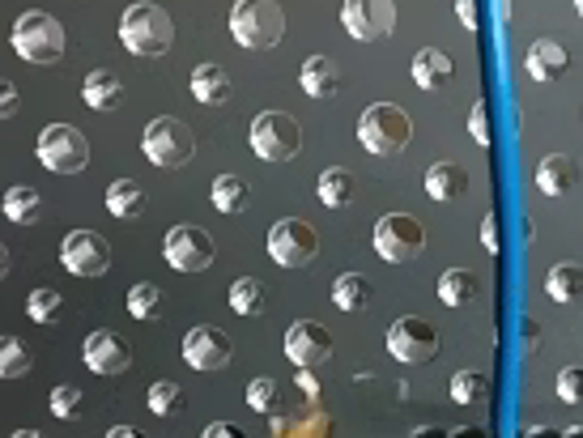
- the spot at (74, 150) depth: 248 mm
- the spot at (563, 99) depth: 216 mm
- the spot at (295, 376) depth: 246 mm
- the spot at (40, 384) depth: 263 mm
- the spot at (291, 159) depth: 234 mm
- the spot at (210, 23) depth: 231 mm
